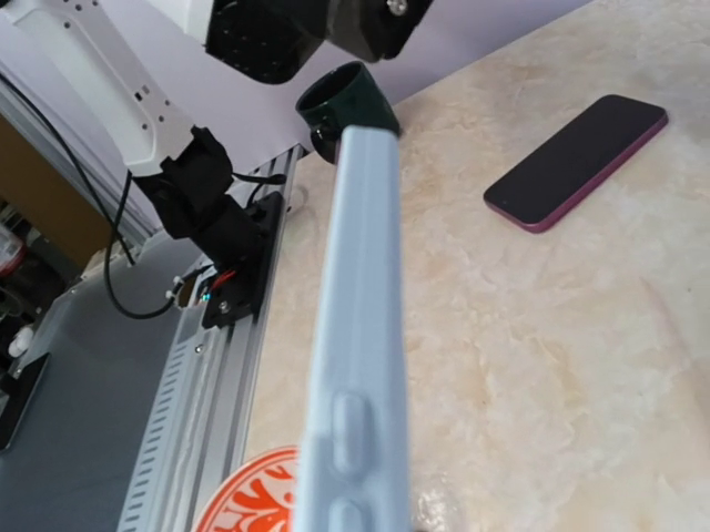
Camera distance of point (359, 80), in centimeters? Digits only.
57
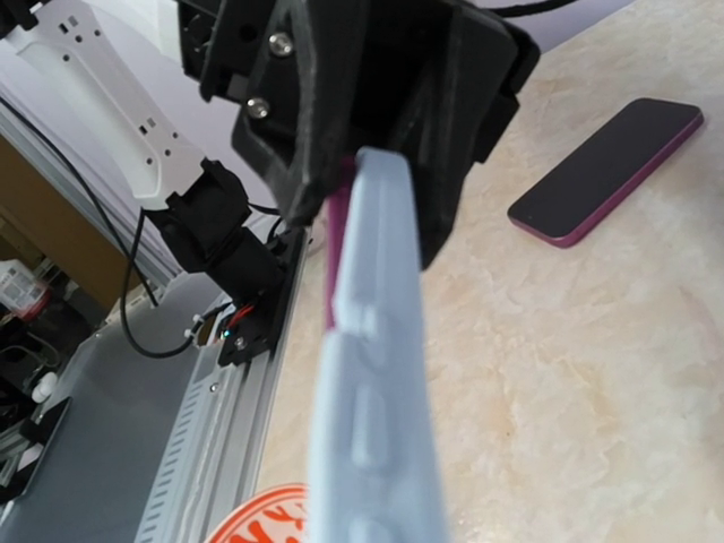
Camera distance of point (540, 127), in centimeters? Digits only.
49
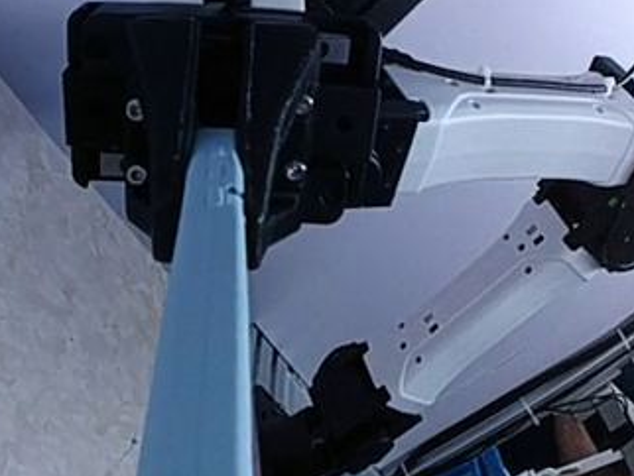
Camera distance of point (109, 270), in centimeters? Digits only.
59
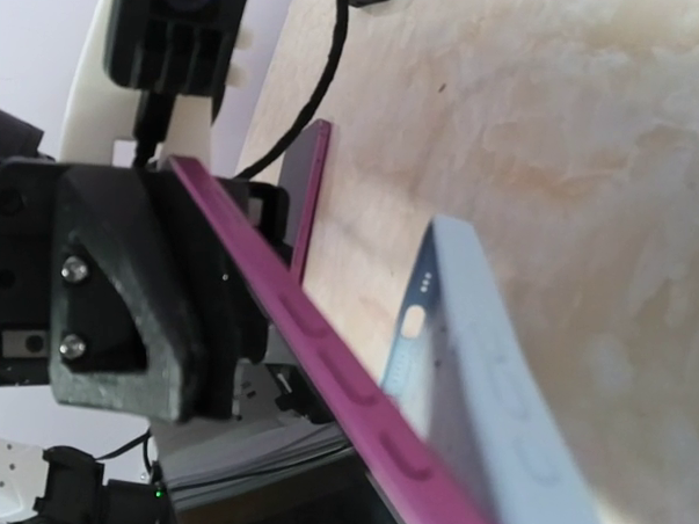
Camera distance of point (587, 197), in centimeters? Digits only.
17
